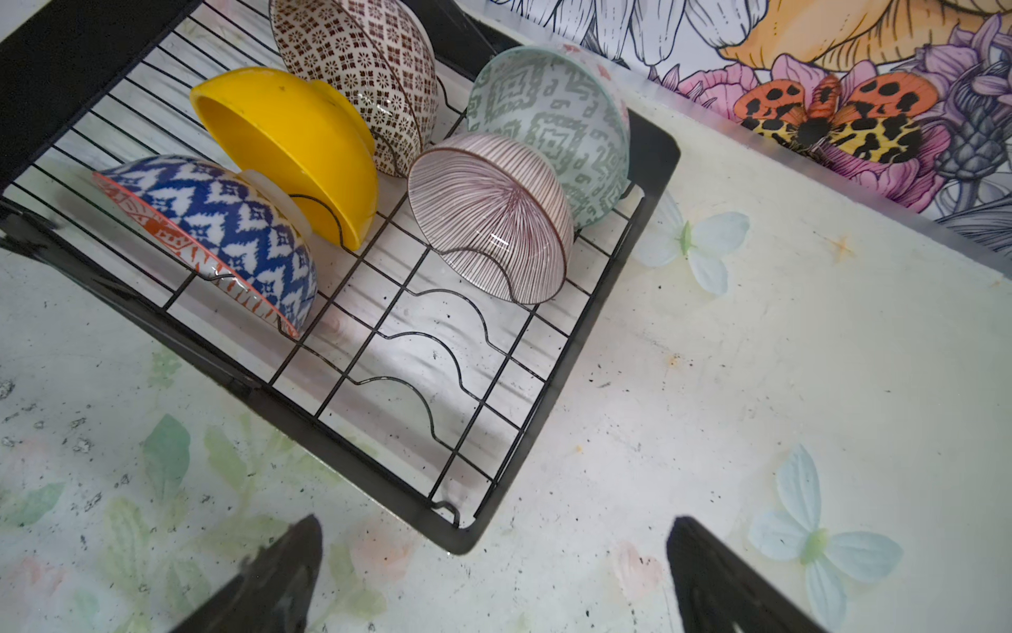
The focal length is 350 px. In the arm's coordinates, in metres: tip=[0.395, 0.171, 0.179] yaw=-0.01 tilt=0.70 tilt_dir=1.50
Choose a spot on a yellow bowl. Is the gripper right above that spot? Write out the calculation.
Yellow bowl: at (286, 126)
Where the gripper would land: (479, 468)
Gap right in the picture ≈ -0.103 m
Gap up in the picture ≈ 0.167 m
Picture right, in the arm's axes = (cos(yaw), sin(yaw)) = (cos(-0.01), sin(-0.01)) = (1.000, -0.010)
Picture up, in the arm's axes = (-sin(yaw), cos(yaw)) = (0.010, 1.000)
Move = gap right * picture right + gap up * picture up = -0.103 * (1.000, -0.010) + 0.167 * (0.010, 1.000) = (-0.101, 0.168) m
Goal = tip + move = (0.395, 0.171) + (-0.101, 0.168) = (0.294, 0.339) m
Length of the move = sqrt((-0.101)^2 + 0.168^2) = 0.196 m
Lined up (within 0.02 m)? 0.196 >= 0.02, so no
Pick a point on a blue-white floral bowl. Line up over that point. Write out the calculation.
Blue-white floral bowl: at (216, 222)
Where the gripper would land: (479, 468)
Gap right in the picture ≈ -0.127 m
Gap up in the picture ≈ 0.115 m
Picture right, in the arm's axes = (cos(yaw), sin(yaw)) = (cos(-0.01), sin(-0.01)) = (1.000, -0.010)
Picture up, in the arm's axes = (-sin(yaw), cos(yaw)) = (0.010, 1.000)
Move = gap right * picture right + gap up * picture up = -0.127 * (1.000, -0.010) + 0.115 * (0.010, 1.000) = (-0.126, 0.116) m
Goal = tip + move = (0.395, 0.171) + (-0.126, 0.116) = (0.269, 0.287) m
Length of the move = sqrt((-0.126)^2 + 0.116^2) = 0.171 m
Lined up already (within 0.02 m)? 0.171 >= 0.02, so no
